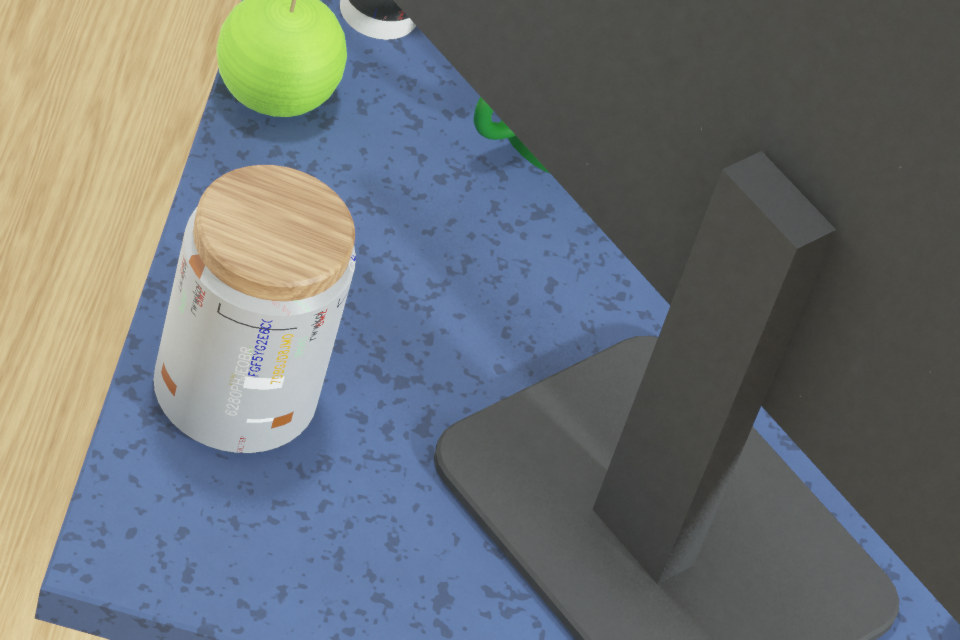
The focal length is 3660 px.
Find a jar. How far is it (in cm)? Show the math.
Pixel: (255, 308)
Edge pixels: (219, 449), (290, 168)
Size in the image = √((290 − 219)² + (449 − 168)²) = 290 px
True size ≈ 15.5 cm
Depth = focal length × true size / size in the image = 3660 × 15.5 / 290 = 195.6 cm
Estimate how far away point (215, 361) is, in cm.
184.8
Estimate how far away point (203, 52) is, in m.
3.168
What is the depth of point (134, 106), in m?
3.111
